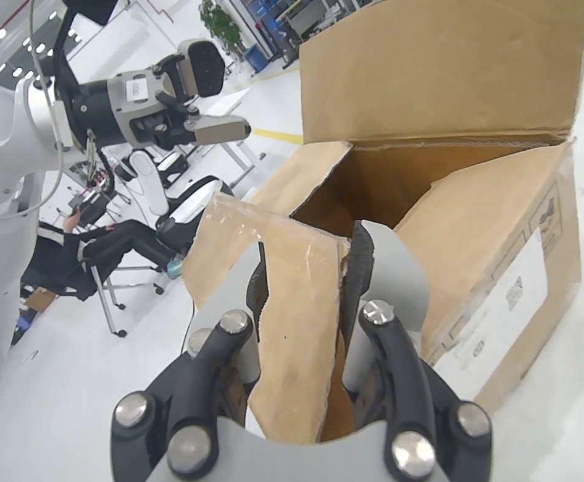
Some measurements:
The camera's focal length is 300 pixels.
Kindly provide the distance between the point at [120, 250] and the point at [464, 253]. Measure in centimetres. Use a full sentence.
distance from the point at [120, 250] to the point at [464, 253] is roughly 246.2 centimetres
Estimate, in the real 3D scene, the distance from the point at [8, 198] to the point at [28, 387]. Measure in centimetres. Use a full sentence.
The Euclidean distance from the point at [8, 198] to the point at [28, 387] measures 370.8 centimetres.
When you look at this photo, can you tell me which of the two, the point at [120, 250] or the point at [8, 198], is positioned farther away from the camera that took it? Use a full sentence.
Given the point at [120, 250] and the point at [8, 198], the farther one from the lens is the point at [120, 250].
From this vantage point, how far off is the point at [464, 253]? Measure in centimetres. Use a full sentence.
The photo places the point at [464, 253] at a depth of 15.9 centimetres.
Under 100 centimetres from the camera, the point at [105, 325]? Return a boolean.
false
